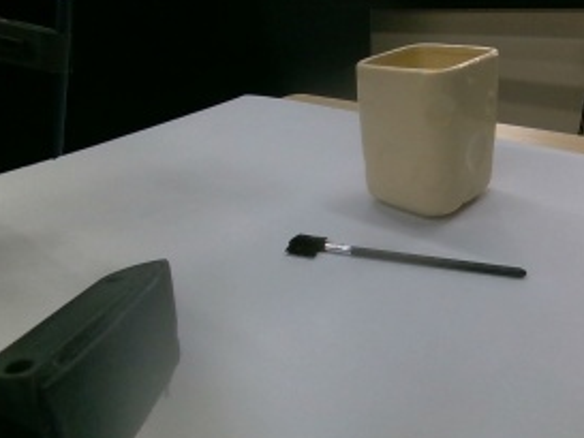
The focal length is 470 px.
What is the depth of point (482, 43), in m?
1.512
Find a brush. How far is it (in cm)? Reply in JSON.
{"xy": [304, 246], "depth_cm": 33.3}
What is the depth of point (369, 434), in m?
0.203
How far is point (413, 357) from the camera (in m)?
0.238
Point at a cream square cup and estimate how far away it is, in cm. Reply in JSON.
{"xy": [428, 84], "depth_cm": 29.2}
